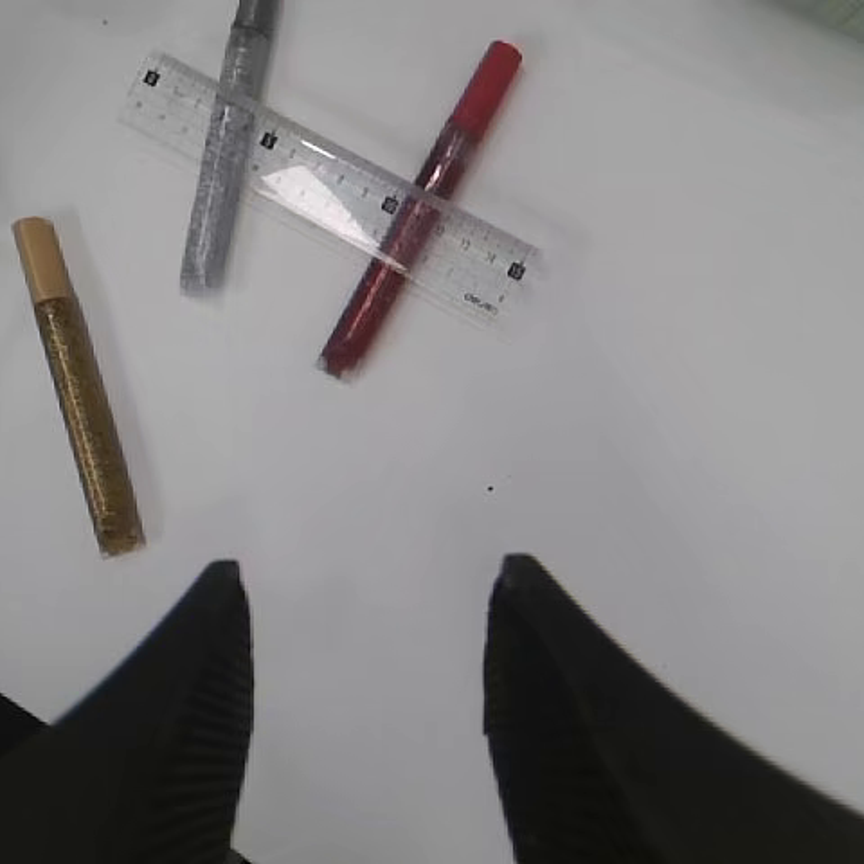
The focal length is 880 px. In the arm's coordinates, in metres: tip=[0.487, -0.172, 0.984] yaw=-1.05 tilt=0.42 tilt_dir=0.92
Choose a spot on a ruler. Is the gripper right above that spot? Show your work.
Ruler: pixel (477, 269)
Where the gripper would land: (445, 445)
Offset right in the image ≈ 0.011 m
Offset up in the image ≈ 0.062 m
Image right, in the arm's axes = (cos(yaw), sin(yaw)) = (cos(-1.05), sin(-1.05)) = (0.498, -0.867)
Image up, in the arm's axes = (-sin(yaw), cos(yaw)) = (0.867, 0.498)
Move = offset right × image right + offset up × image up = 0.011 × (0.498, -0.867) + 0.062 × (0.867, 0.498) = (0.059, 0.021) m
Goal = tip + move = (0.487, -0.172) + (0.059, 0.021) = (0.546, -0.151) m
Length of the move = √(0.059² + 0.021²) = 0.063 m
Lined up (within 0.02 m)? 0.063 ≥ 0.02, so no
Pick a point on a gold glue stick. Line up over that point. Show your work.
Gold glue stick: pixel (65, 337)
Where the gripper would land: (445, 445)
Offset right in the image ≈ -0.140 m
Offset up in the image ≈ 0.039 m
Image right, in the arm's axes = (cos(yaw), sin(yaw)) = (cos(-1.05), sin(-1.05)) = (0.498, -0.867)
Image up, in the arm's axes = (-sin(yaw), cos(yaw)) = (0.867, 0.498)
Move = offset right × image right + offset up × image up = -0.140 × (0.498, -0.867) + 0.039 × (0.867, 0.498) = (-0.036, 0.141) m
Goal = tip + move = (0.487, -0.172) + (-0.036, 0.141) = (0.451, -0.031) m
Length of the move = √((-0.036)² + 0.141²) = 0.146 m
Lined up before moving (within 0.02 m)? 0.146 ≥ 0.02, so no
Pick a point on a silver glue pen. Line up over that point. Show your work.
Silver glue pen: pixel (249, 45)
Where the gripper would land: (445, 445)
Offset right in the image ≈ -0.072 m
Offset up in the image ≈ 0.144 m
Image right, in the arm's axes = (cos(yaw), sin(yaw)) = (cos(-1.05), sin(-1.05)) = (0.498, -0.867)
Image up, in the arm's axes = (-sin(yaw), cos(yaw)) = (0.867, 0.498)
Move = offset right × image right + offset up × image up = -0.072 × (0.498, -0.867) + 0.144 × (0.867, 0.498) = (0.089, 0.134) m
Goal = tip + move = (0.487, -0.172) + (0.089, 0.134) = (0.576, -0.038) m
Length of the move = √(0.089² + 0.134²) = 0.161 m
Lined up before moving (within 0.02 m)? 0.161 ≥ 0.02, so no
